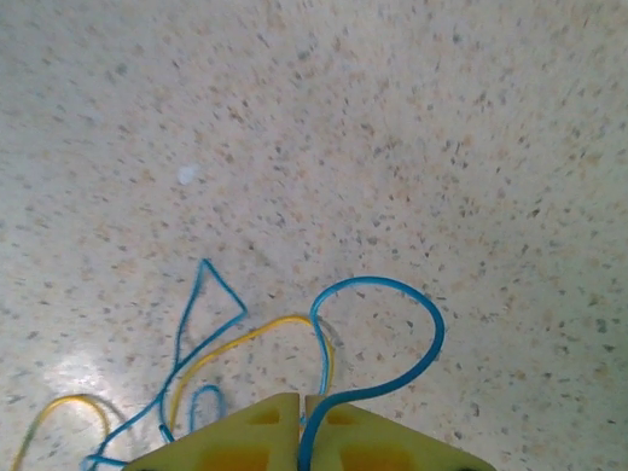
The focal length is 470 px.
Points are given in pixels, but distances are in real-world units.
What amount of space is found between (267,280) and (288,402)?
0.332ft

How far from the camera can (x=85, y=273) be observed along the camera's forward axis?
0.197m

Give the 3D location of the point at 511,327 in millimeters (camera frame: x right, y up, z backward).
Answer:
(70, -33, -168)

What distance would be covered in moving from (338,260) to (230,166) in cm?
6.1

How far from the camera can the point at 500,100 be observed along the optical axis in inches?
7.32

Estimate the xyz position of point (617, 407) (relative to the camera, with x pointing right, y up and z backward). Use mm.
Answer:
(101, -57, -158)

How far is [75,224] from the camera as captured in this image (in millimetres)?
202

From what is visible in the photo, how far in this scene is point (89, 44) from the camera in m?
0.221

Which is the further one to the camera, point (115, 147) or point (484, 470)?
point (115, 147)

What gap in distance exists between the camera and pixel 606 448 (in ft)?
0.513

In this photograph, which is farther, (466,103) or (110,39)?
(110,39)

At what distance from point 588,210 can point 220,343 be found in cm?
14.5

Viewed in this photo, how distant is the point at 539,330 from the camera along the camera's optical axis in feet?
0.547

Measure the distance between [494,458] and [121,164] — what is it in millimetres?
186

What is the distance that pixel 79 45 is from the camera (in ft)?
0.728

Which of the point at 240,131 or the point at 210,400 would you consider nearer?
the point at 210,400

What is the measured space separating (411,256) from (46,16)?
211 mm

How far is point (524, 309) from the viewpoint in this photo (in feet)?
0.554

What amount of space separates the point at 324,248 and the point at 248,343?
0.047 metres

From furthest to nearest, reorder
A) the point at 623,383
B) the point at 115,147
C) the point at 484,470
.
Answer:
the point at 115,147 → the point at 623,383 → the point at 484,470

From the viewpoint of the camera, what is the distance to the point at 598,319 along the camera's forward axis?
0.541ft

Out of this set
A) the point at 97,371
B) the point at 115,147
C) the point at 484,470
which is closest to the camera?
the point at 484,470

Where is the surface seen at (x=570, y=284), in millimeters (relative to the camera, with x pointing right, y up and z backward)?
(90, -17, -168)
